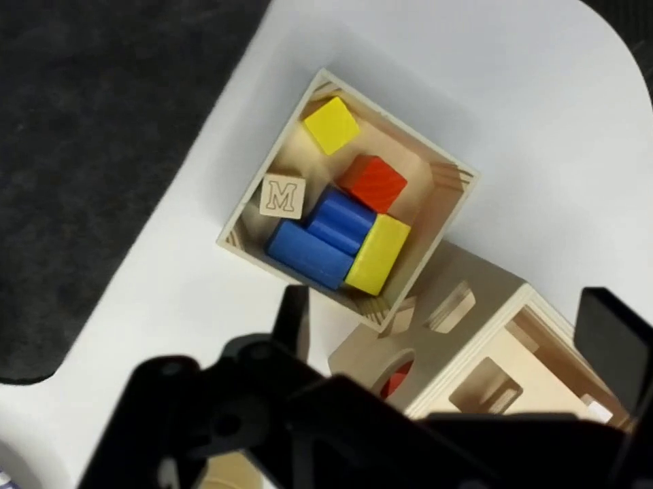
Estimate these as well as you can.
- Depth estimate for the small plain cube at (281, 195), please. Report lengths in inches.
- Somewhere near 14.0 inches.
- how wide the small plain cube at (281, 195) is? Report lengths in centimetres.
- 3.0 centimetres, roughly.
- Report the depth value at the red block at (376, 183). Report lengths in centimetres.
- Depth: 33.6 centimetres.
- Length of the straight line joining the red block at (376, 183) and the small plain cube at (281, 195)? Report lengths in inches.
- 2.7 inches or so.
